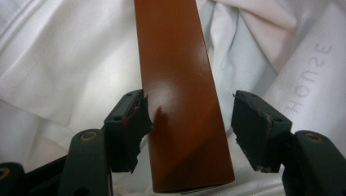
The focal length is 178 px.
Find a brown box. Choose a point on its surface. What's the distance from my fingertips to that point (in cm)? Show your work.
Where the fingertips would meet: pixel (188, 101), depth: about 11.2 cm
Brown box: pixel (180, 91), depth: about 12.2 cm
Ahead = object depth - fingertip depth = 12.2 - 11.2 = 1.0 cm
Right of the fingertips: about -0.5 cm
Down from the fingertips: about -0.7 cm
Straight-line distance = sqrt(ahead^2 + right^2 + down^2) = sqrt(1.0^2 + (-0.5)^2 + (-0.7)^2) = 1.3 cm
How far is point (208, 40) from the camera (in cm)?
18.9
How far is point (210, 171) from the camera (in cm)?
10.6
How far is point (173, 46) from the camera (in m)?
0.132
